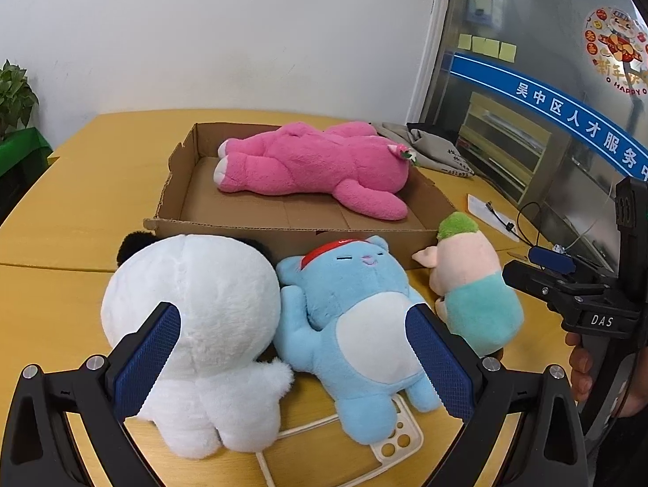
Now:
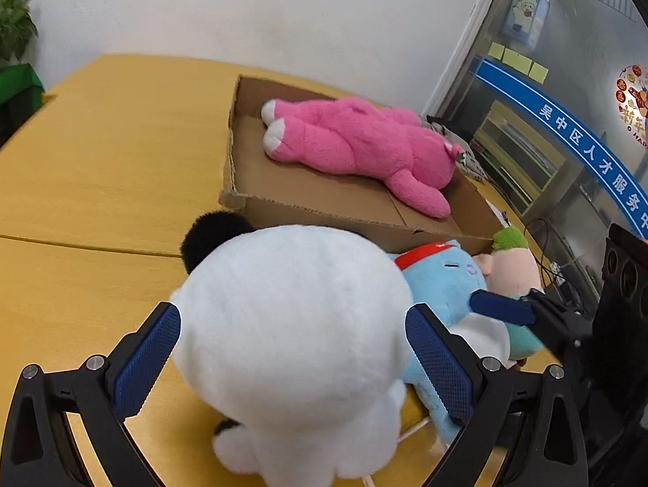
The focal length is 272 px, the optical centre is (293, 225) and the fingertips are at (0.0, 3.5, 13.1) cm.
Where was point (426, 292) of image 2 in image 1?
[315, 284]
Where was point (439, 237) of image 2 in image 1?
[357, 234]
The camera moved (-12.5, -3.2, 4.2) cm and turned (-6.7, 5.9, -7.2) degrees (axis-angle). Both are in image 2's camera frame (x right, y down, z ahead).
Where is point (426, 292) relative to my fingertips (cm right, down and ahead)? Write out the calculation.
In image 1: (315, 284)
Lens distortion: too large to triangulate
Depth ≈ 20.9 cm
Right of the camera ≈ 11.4 cm
Down from the camera ≈ 5.8 cm
From the fingertips = (right, down, depth) - fingertips = (11.4, 5.8, 20.9) - (0.0, 3.5, 13.1) = (11.4, 2.3, 7.8) cm
Between the fingers? no
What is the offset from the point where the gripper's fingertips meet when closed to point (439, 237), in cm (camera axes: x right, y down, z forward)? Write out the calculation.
In image 1: (357, 234)
Lens distortion: too large to triangulate
Depth ≈ 27.3 cm
Right of the camera ≈ 16.4 cm
Down from the camera ≈ 1.4 cm
From the fingertips = (right, down, depth) - fingertips = (16.4, 1.4, 27.3) - (0.0, 3.5, 13.1) = (16.4, -2.1, 14.2) cm
Between the fingers? no
